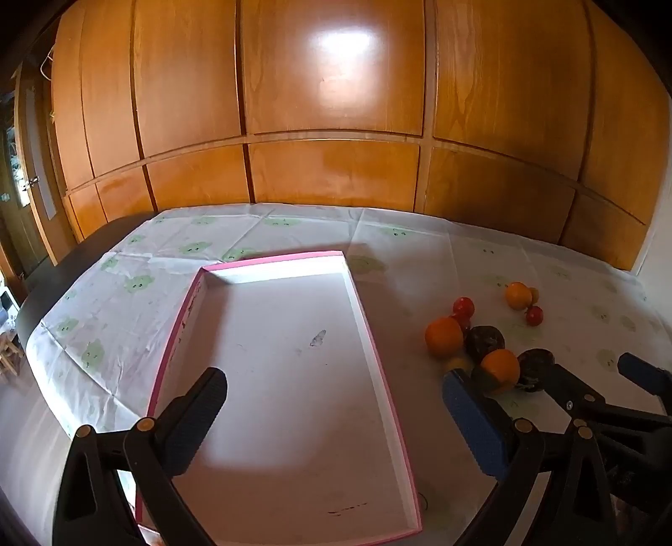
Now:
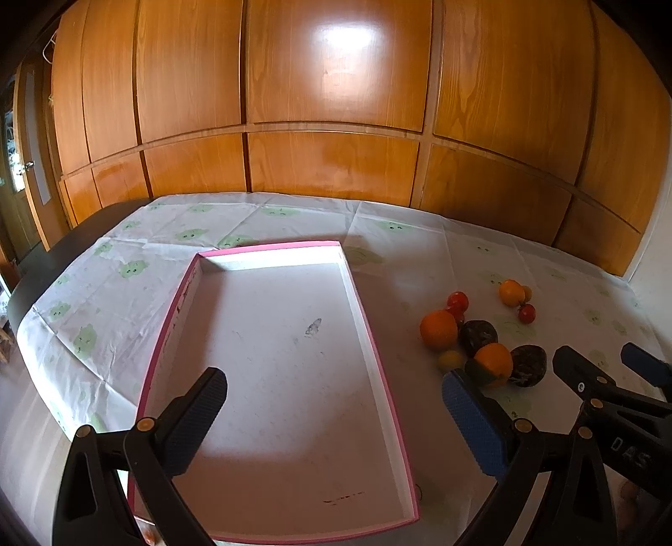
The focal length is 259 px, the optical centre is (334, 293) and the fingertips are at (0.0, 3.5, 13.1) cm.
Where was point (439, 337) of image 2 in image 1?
[444, 344]
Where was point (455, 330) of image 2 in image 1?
[460, 337]
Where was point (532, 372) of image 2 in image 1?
[539, 377]
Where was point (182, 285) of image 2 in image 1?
[187, 299]
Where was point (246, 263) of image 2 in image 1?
[250, 276]
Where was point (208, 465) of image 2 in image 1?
[211, 474]
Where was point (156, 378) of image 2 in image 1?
[163, 393]
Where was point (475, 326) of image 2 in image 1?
[481, 332]
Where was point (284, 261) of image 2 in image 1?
[288, 273]
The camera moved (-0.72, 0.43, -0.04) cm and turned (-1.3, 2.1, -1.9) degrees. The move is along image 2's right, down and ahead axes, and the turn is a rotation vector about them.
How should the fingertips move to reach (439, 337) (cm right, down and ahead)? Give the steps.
Same point in image 1: (444, 344)
Lens distortion: small
Without the rotation = (444, 344) rotated by (1.3, -2.1, 1.9) degrees = (431, 341)
Shift in x = 431 - 439 = -8 px, too small to triangulate
Depth ≈ 21.8 cm
Right of the camera ≈ 9.6 cm
Down from the camera ≈ 4.0 cm
From the fingertips = (right, down, depth) - fingertips = (9.6, 4.0, 21.8) - (0.0, 3.5, 13.1) = (9.6, 0.5, 8.7) cm
Between the fingers? no
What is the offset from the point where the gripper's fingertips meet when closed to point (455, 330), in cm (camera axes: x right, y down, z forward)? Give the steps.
Same point in image 1: (460, 337)
Lens distortion: small
Without the rotation = (460, 337) rotated by (1.3, -2.1, 1.9) degrees = (447, 334)
Shift in x = 447 - 455 = -8 px, too small to triangulate
Depth ≈ 22.2 cm
Right of the camera ≈ 11.4 cm
Down from the camera ≈ 3.5 cm
From the fingertips = (right, down, depth) - fingertips = (11.4, 3.5, 22.2) - (0.0, 3.5, 13.1) = (11.4, 0.0, 9.1) cm
Between the fingers? no
